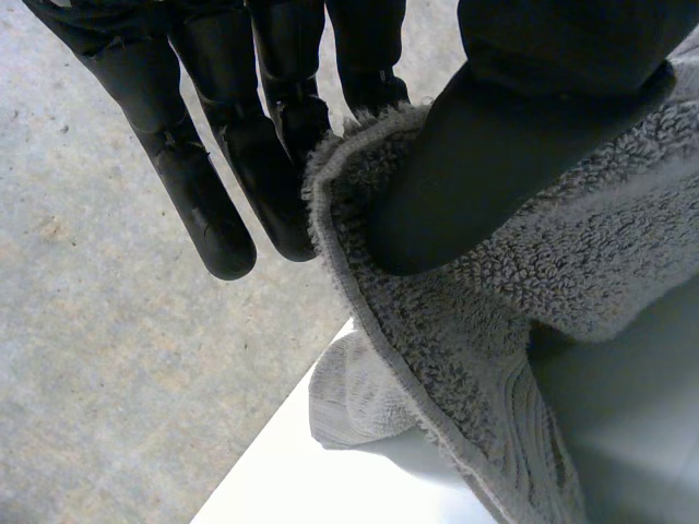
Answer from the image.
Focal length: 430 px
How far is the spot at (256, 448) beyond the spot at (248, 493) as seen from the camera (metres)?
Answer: Approximately 0.099 m
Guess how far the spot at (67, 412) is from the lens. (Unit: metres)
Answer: Approximately 0.574 m
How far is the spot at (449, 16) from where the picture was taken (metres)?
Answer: Approximately 0.789 m
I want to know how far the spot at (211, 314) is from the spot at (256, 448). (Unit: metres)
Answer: Approximately 0.203 m
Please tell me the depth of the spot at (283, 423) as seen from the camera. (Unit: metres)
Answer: Approximately 0.595 m
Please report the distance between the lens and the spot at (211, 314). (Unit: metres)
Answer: Approximately 0.635 m
